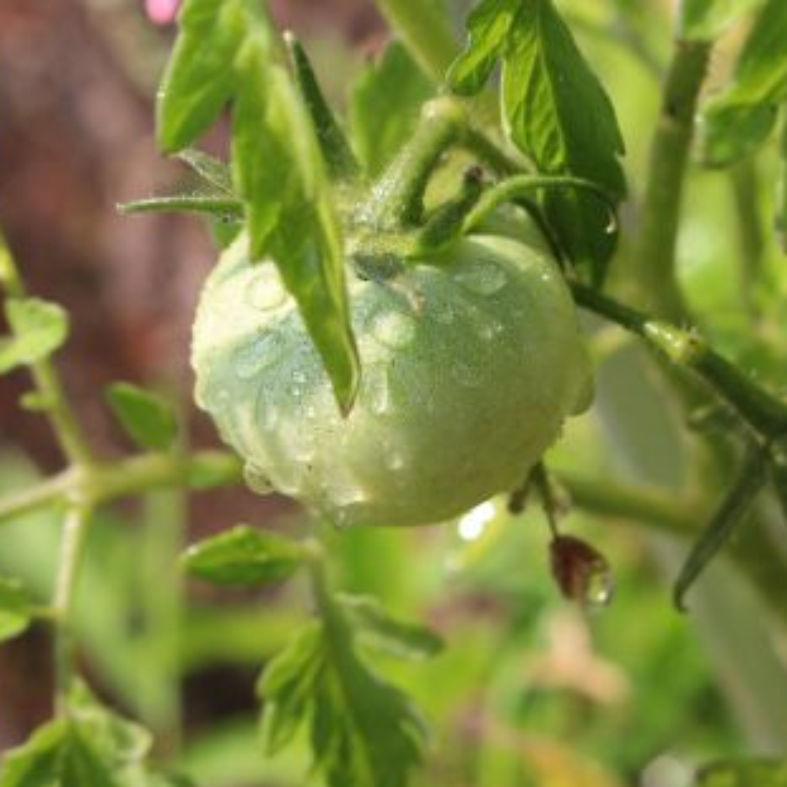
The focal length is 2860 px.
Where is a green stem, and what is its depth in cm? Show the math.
Location: (671, 180)
Opposite edges: (656, 312), (684, 41)
Size in pixels = sqrt((684 - 656)**2 + (312 - 41)**2) = 272 px
True size ~ 3.4 cm
Depth = focal length * true size / size in pixels = 2860 * 3.4 / 272 = 35.8 cm
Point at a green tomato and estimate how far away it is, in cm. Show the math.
Location: (416, 393)
Opposite edges: (198, 403), (583, 358)
Size in pixels = sqrt((583 - 198)**2 + (403 - 358)**2) = 388 px
True size ~ 4.2 cm
Depth = focal length * true size / size in pixels = 2860 * 4.2 / 388 = 31.0 cm
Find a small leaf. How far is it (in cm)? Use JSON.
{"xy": [342, 719], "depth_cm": 38.0}
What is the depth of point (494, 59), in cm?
31.8
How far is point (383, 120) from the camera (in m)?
0.400
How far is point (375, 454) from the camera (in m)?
0.311
